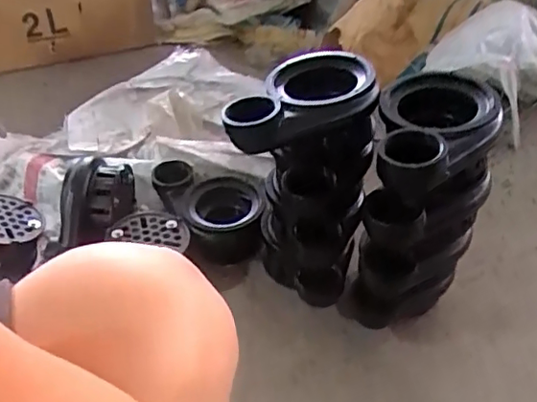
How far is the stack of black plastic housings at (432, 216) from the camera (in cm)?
77.0
